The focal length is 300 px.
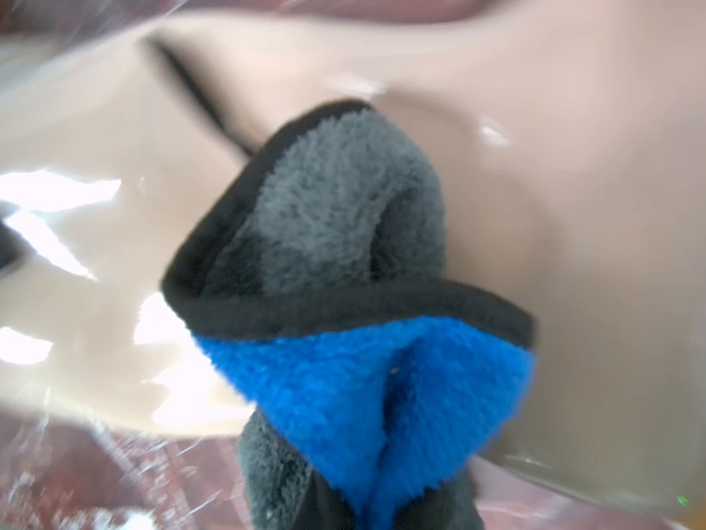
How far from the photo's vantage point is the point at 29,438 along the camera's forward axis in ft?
0.72

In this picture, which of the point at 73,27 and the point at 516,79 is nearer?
the point at 516,79

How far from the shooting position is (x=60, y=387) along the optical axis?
209 mm

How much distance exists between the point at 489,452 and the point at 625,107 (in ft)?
0.47

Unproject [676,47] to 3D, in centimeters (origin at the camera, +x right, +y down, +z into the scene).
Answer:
(12.2, -7.6, 10.9)

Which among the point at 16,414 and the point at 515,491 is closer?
the point at 515,491

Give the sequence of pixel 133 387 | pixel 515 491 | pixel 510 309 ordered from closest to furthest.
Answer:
pixel 510 309
pixel 515 491
pixel 133 387

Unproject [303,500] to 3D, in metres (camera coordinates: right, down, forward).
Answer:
(-0.011, 0.048, 0.066)

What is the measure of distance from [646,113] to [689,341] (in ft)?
0.27

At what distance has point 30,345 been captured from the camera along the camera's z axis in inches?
8.49

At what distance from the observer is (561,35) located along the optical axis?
0.389ft

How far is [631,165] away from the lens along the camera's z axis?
0.11 m

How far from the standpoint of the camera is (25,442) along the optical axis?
8.72 inches

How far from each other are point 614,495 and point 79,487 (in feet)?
1.02

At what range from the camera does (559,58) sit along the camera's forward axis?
0.12m

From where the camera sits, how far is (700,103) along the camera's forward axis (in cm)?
10.7

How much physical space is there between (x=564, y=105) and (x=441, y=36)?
0.195 ft

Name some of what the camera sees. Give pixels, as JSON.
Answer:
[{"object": "cloth", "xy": [343, 220]}]
